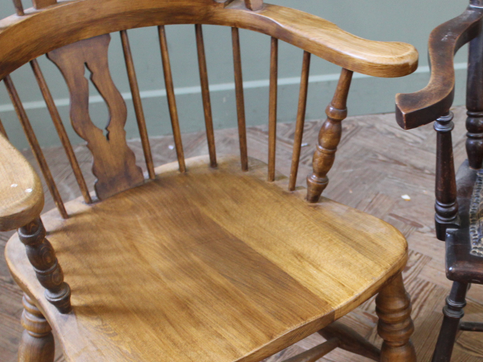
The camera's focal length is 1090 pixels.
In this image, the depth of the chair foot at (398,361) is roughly 5.7 ft.
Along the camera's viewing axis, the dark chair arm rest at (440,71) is 5.0 ft out.
